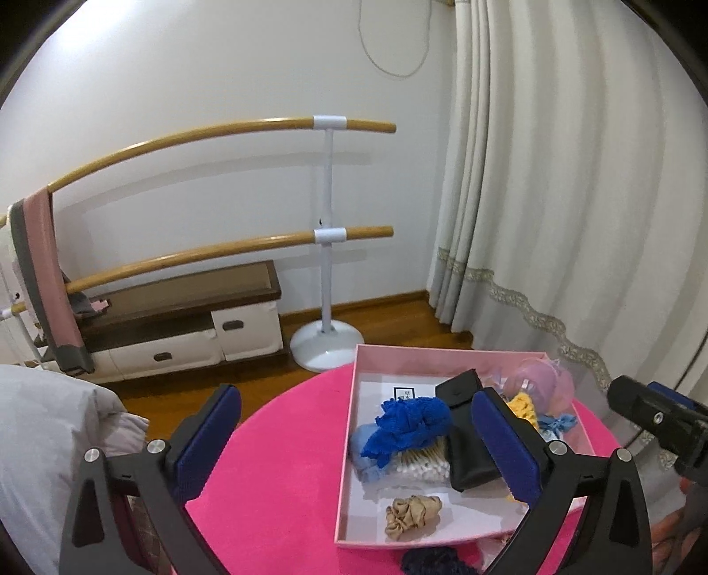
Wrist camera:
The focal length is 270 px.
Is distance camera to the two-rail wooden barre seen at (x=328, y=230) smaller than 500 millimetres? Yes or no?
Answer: no
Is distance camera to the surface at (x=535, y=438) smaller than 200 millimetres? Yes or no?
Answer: yes
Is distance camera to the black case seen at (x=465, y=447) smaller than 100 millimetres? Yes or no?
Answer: no
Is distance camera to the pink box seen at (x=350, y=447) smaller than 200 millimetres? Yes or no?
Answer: no
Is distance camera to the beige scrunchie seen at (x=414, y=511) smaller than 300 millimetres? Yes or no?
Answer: yes
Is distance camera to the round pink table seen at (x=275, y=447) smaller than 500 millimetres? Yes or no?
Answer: yes
